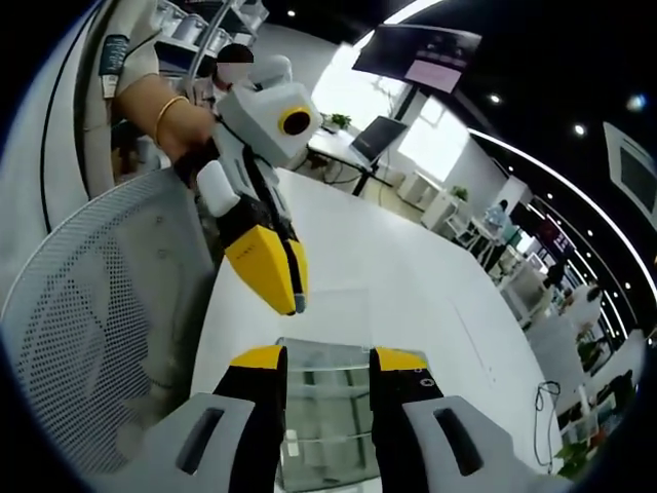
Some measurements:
Am I right that the point at (479, 274) is closer to the camera than the point at (465, 102), or not? Yes or no? -> yes
Is the point at (459, 197) in excess of 200 cm from the lens? Yes or no? -> yes
Let me know the depth of the point at (263, 162). -> 16.7 cm, roughly.
Depth of the point at (461, 364) from the viewer? -> The camera is 34.8 cm from the point at (461, 364).
Is the point at (455, 193) at less than 600 cm from the camera? Yes or no? -> yes
